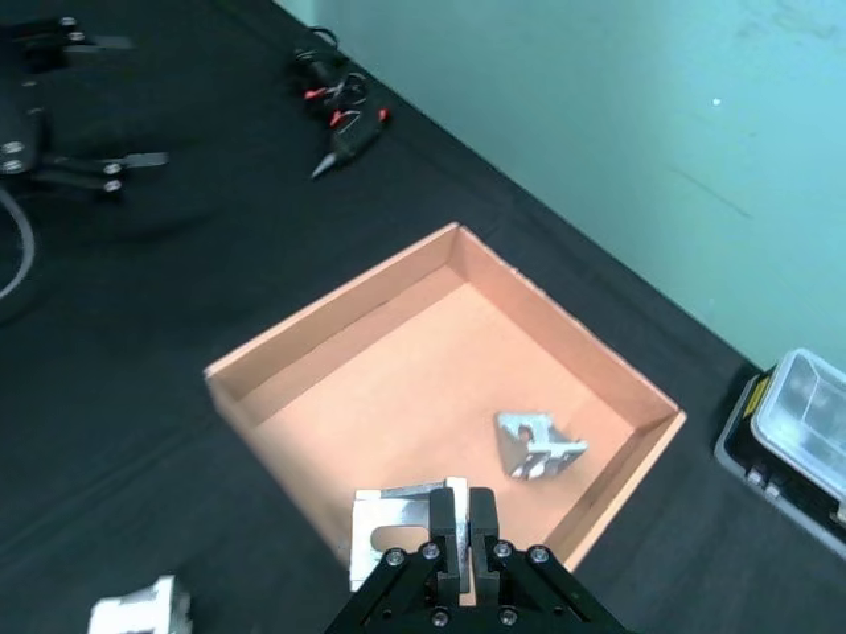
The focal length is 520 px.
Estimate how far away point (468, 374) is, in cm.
35.0
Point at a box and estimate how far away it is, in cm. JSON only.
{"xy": [377, 388], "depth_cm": 33.1}
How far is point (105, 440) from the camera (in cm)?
28.3
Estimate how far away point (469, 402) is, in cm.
33.8
